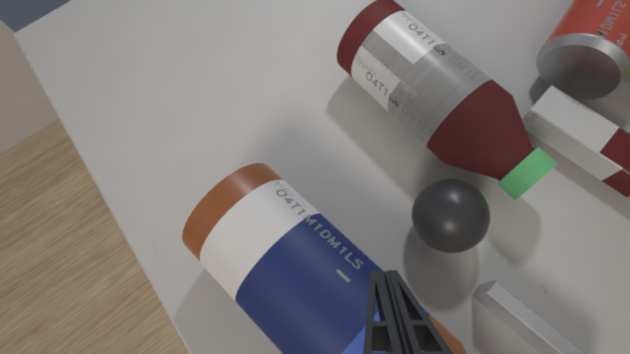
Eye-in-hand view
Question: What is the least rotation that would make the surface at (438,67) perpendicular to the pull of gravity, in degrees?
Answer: around 4°

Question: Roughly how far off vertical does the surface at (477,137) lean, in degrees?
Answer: around 46°

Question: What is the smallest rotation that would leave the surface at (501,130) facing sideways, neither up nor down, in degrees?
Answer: around 62°

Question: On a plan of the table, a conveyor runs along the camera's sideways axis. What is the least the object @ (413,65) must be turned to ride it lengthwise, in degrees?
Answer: around 51°

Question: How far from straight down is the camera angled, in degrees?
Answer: around 21°

